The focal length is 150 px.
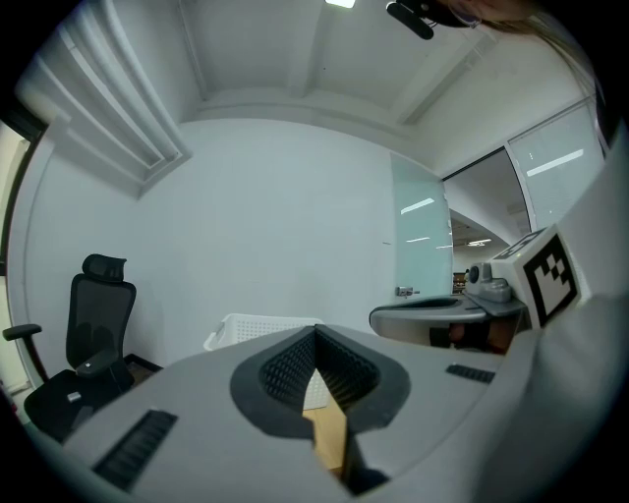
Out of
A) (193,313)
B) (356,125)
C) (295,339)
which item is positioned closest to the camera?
(295,339)

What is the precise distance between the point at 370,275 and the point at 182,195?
171.5 centimetres

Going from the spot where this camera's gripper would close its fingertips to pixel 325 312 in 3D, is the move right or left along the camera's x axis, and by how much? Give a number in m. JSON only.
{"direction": "right", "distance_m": 0.081}

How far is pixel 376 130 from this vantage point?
5.135 feet

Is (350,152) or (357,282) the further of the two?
(350,152)

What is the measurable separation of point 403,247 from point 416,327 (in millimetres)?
1406

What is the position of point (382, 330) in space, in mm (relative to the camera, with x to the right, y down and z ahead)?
(63, 73, 119)

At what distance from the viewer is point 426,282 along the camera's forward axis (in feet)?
4.170

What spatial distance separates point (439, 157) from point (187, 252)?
3296 millimetres

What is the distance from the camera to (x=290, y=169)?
1.146m

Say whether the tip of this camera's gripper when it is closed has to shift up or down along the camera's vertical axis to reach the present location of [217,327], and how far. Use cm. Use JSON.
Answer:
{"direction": "down", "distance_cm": 16.9}

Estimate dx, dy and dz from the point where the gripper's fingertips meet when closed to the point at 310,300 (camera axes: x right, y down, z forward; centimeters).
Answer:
(-3.9, 31.3, 96.5)

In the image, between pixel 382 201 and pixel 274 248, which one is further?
pixel 382 201

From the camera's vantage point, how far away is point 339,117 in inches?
59.01

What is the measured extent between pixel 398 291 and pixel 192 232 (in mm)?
1706

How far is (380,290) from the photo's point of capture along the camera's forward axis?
1.200m

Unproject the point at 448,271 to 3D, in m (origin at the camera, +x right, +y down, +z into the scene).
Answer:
(1.547, 0.236, 1.355)

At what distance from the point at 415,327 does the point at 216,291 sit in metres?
1.183

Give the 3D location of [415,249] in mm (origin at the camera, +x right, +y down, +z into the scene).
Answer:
(992, -21, 1293)

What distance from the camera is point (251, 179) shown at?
1.072 m

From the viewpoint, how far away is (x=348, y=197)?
48.10 inches

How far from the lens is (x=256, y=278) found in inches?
39.92

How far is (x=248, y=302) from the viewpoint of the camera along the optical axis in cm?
98.5

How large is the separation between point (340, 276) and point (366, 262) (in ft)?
0.835

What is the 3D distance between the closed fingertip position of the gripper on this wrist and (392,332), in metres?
0.062

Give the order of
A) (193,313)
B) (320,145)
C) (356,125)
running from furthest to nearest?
(356,125) → (320,145) → (193,313)
